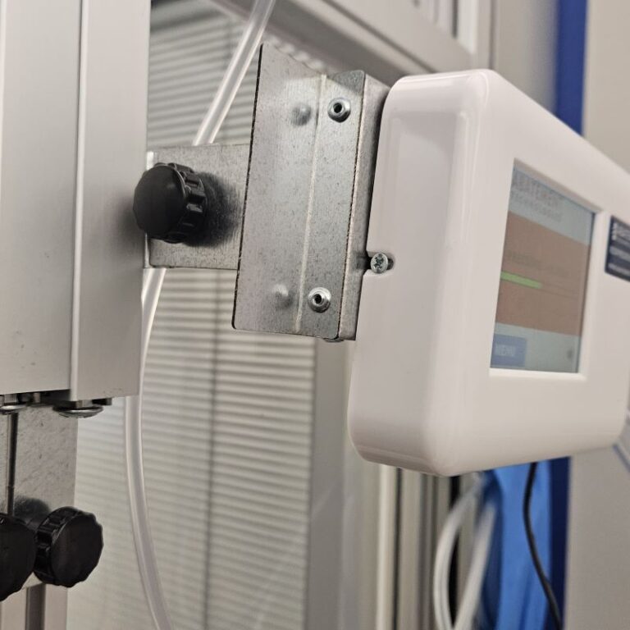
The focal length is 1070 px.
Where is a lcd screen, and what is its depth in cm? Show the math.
Location: (541, 280)
Edges: (536, 368), (546, 184)
Size in pixels = √((546 - 536)² + (368 - 184)²) = 184 px
Real size ≈ 7.0 cm
Distance from the camera = focal length · real size / size in pixels = 1070 · 7.0 / 184 = 40.7 cm
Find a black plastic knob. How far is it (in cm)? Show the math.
Location: (67, 546)
Edges: (55, 584), (80, 511)
Size in pixels = √((80 - 55)² + (584 - 511)²) = 77 px
Real size ≈ 2.6 cm
Distance from the camera = focal length · real size / size in pixels = 1070 · 2.6 / 77 = 36.1 cm
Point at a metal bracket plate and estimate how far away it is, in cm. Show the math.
Location: (291, 200)
Edges: (269, 330), (311, 70)
Size in pixels = √((311 - 269)² + (330 - 70)²) = 263 px
Real size ≈ 8.5 cm
Distance from the camera = focal length · real size / size in pixels = 1070 · 8.5 / 263 = 34.6 cm
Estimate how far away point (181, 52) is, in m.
0.547
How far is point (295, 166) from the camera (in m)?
0.346
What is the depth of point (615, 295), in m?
0.478
